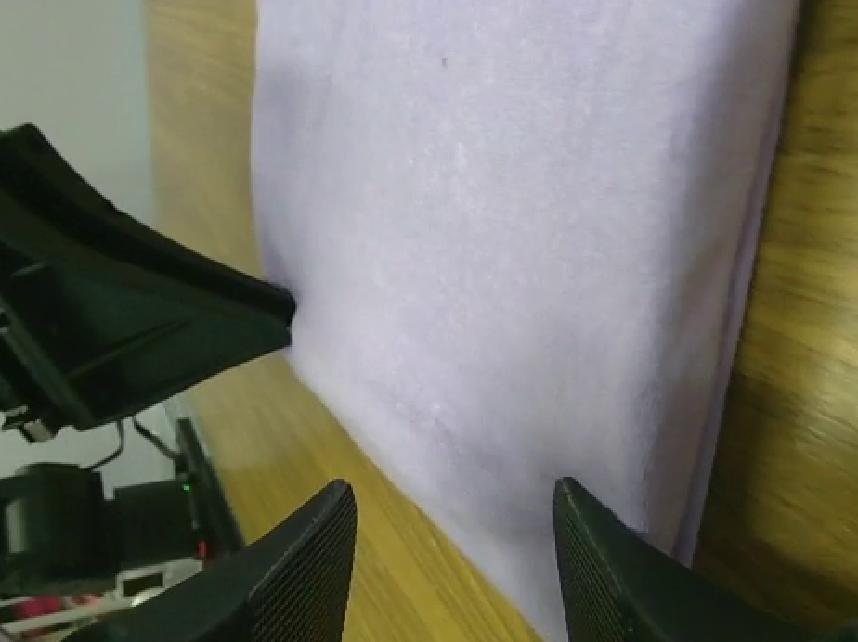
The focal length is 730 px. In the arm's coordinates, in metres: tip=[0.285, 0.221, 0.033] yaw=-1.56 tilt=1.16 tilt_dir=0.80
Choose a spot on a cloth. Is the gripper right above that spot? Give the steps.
Cloth: pixel (517, 141)
Going straight down, the gripper lands at: (507, 483)
Offset right in the picture: about 0.009 m
Offset up in the picture: about 0.068 m
Picture right, in the arm's axes = (cos(yaw), sin(yaw)) = (cos(-1.56), sin(-1.56)) = (0.011, -1.000)
Picture up, in the arm's axes = (-sin(yaw), cos(yaw)) = (1.000, 0.011)
Move = offset right * picture right + offset up * picture up = 0.009 * (0.011, -1.000) + 0.068 * (1.000, 0.011) = (0.068, -0.008) m
Target = tip + move = (0.285, 0.221) + (0.068, -0.008) = (0.353, 0.213) m
Distance to move = sqrt(0.068^2 + (-0.008)^2) = 0.068 m
Lined up (within 0.02 m)? 0.068 >= 0.02, so no
